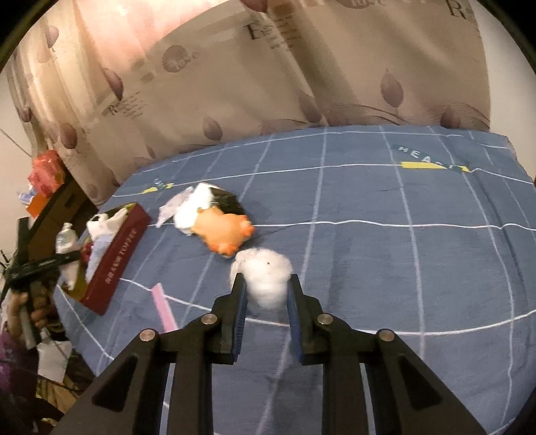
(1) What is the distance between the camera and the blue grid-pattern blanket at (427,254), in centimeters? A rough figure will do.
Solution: Looks like 17 cm.
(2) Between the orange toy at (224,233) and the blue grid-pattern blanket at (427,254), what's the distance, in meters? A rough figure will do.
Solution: About 0.23 m apart.
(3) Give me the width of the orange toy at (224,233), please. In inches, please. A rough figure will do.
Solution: Just about 2 in.
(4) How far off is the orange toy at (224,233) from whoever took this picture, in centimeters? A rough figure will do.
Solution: It's about 23 cm away.
